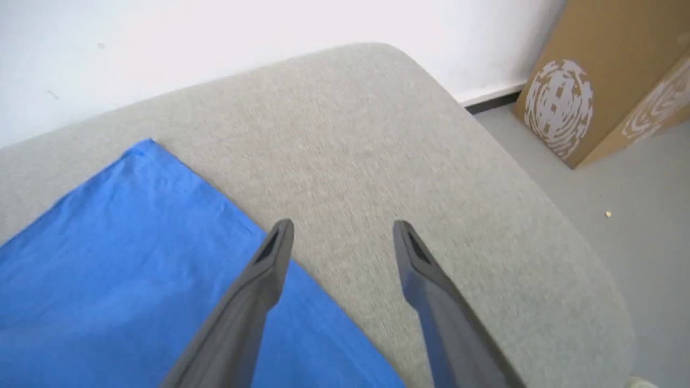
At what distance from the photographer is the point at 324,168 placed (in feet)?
0.835

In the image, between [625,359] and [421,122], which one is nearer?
[625,359]

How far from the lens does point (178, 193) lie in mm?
245

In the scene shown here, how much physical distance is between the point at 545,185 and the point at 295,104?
2.036ft

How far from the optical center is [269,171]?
25.5 cm

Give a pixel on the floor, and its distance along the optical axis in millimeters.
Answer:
(620,215), 560 millimeters

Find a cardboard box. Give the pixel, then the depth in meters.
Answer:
(593,91), 0.534 meters

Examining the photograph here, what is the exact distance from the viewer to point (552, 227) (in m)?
0.223

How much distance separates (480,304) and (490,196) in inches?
3.82

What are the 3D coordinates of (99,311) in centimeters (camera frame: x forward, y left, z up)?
(19.1, 18.1, -8.8)

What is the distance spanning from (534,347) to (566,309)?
4.1 cm

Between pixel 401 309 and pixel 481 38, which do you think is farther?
pixel 481 38

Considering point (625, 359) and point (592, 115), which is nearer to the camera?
point (625, 359)

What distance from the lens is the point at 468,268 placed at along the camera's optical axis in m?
0.202

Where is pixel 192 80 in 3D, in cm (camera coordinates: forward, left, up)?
(47.7, 27.2, 20.6)

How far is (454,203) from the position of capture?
0.232 metres

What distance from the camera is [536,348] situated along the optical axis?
175mm

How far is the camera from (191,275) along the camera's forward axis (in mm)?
202
